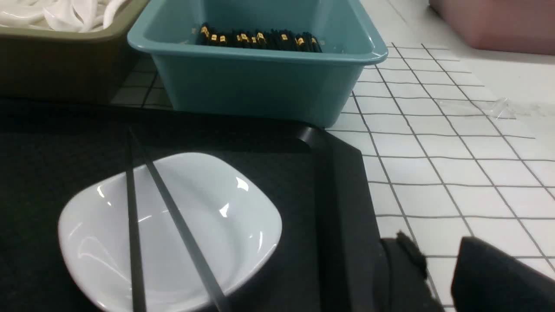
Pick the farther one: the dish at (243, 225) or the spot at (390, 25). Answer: The spot at (390, 25)
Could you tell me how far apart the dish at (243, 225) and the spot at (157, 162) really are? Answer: About 0.088 meters
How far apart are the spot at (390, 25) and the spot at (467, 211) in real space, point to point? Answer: About 0.434 meters
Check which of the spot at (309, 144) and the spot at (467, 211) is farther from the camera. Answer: The spot at (309, 144)
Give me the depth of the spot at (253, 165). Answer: About 0.352 meters
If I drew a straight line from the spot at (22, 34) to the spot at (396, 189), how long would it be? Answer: About 0.344 meters
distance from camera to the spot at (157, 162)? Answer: About 0.301 meters
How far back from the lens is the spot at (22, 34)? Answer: About 0.329 meters
